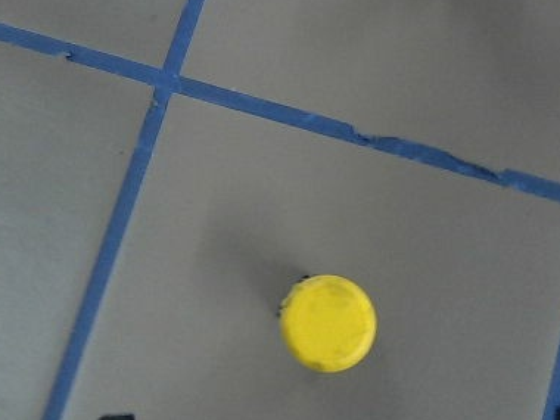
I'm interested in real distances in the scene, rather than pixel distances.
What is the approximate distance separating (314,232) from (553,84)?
147 millimetres

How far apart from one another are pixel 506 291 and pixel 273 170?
0.437ft

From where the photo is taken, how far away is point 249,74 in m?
0.365

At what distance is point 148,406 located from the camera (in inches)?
13.75

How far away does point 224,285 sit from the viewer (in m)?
0.353

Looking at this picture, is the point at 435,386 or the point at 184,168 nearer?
the point at 435,386

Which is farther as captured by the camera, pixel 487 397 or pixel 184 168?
pixel 184 168

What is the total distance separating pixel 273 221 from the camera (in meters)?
0.355

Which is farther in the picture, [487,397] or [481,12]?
[481,12]

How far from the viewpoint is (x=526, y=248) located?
13.51 inches

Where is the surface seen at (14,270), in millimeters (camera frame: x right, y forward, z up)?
(-139, 363, -32)

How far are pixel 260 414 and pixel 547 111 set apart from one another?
0.214 m

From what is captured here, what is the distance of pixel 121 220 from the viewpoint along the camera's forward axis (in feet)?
1.186

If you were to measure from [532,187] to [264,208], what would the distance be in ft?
0.454

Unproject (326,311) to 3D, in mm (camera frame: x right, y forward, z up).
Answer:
(19, 280, -41)

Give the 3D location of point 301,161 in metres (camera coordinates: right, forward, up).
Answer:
(0.011, 0.358, 0.026)

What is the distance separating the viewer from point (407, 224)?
1.146ft

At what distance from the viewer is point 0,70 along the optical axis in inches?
14.85

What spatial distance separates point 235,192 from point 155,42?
9.5 cm

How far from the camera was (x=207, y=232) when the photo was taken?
357 millimetres

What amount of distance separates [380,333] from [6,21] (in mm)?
266
